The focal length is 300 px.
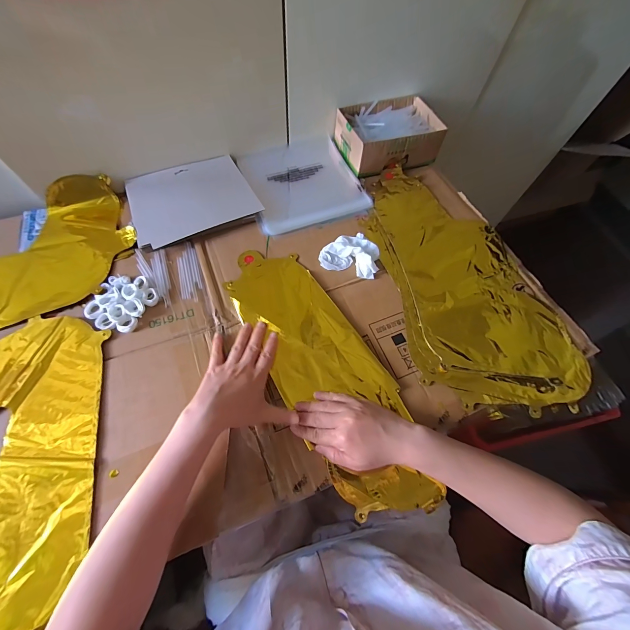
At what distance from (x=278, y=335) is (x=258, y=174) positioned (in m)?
0.348

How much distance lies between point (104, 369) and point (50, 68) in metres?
0.479

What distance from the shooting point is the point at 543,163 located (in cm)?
104.2

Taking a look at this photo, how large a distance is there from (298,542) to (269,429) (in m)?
0.237

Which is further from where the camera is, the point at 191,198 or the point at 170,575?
the point at 170,575

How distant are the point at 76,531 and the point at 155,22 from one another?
2.481ft

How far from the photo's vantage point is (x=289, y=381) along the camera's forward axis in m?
0.407

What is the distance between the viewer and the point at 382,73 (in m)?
0.584

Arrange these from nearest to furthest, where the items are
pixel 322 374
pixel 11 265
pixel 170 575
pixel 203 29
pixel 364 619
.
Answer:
pixel 364 619 < pixel 322 374 < pixel 11 265 < pixel 203 29 < pixel 170 575

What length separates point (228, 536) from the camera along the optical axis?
0.437 m

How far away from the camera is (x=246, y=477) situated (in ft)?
1.178

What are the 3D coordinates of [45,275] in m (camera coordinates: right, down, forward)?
(-0.422, -0.062, 0.463)

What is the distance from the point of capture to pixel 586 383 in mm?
437

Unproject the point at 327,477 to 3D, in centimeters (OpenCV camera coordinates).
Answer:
(1.5, 19.9, 36.3)

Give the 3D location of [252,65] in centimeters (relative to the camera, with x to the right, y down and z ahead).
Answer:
(-12.2, -48.9, 58.1)

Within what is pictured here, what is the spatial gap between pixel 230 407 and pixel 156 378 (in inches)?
4.96

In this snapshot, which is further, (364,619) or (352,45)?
(352,45)

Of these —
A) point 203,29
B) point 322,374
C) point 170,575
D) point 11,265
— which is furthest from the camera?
point 170,575

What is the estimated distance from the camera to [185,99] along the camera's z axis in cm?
58.0

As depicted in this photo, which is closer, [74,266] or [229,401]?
[229,401]

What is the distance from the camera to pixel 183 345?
1.372 feet

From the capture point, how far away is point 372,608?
298 millimetres

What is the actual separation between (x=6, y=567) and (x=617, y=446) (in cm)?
201.4
